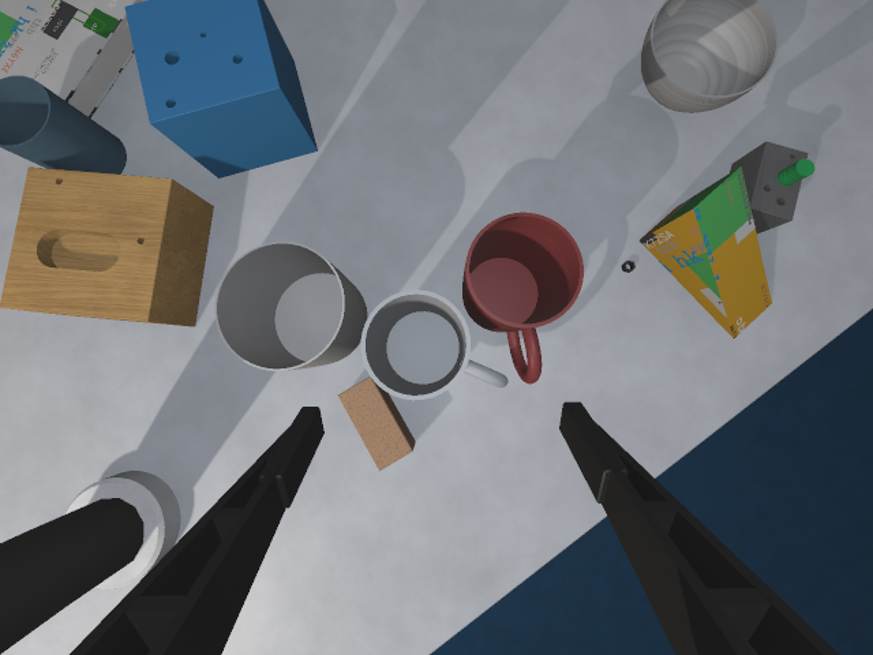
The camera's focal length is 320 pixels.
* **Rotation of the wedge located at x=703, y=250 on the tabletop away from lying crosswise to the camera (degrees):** 49
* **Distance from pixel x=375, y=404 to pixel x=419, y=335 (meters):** 0.073
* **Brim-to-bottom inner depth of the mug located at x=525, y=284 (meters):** 0.083
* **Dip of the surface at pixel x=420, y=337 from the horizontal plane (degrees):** 0
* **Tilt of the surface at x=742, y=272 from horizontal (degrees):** 28
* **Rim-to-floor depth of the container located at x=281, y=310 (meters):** 0.076
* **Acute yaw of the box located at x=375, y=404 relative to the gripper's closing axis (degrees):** 61
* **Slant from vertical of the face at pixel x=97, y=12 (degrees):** 90
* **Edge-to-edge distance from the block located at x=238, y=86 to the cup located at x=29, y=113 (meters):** 0.082
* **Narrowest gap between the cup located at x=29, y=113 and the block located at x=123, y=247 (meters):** 0.008
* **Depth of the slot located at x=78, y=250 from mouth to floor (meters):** 0.010
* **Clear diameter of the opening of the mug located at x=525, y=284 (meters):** 0.074
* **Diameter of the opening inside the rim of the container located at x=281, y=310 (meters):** 0.088
